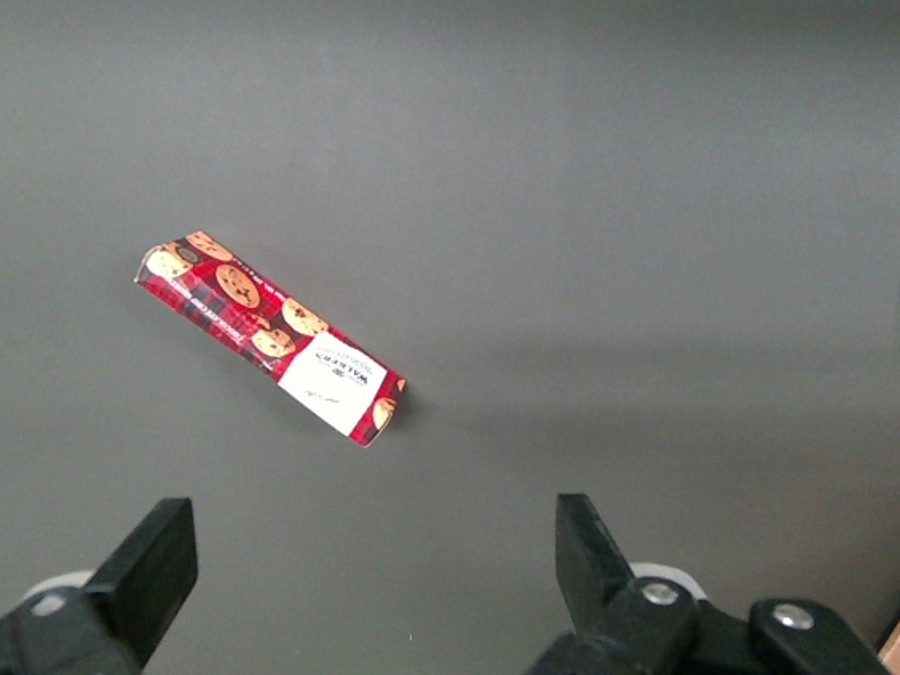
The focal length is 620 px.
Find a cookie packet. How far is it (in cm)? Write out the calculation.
Position in the image: (193, 275)
Edges: (157, 247), (389, 418)
Apparent size = √((389 - 157)² + (418 - 247)²) = 288 px
Real size ≈ 23.3 cm
Distance from the camera = focal length · real size / apparent size = 620 · 23.3 / 288 = 50.2 cm
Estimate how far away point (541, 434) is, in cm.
58.0
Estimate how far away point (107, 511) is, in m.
0.59
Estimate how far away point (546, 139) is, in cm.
53.4
